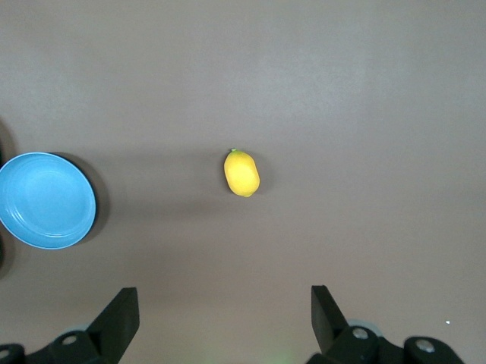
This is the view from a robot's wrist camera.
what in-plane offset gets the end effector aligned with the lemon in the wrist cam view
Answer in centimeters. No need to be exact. Right: 1cm, up: 5cm
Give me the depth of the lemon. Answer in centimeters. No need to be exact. About 53cm
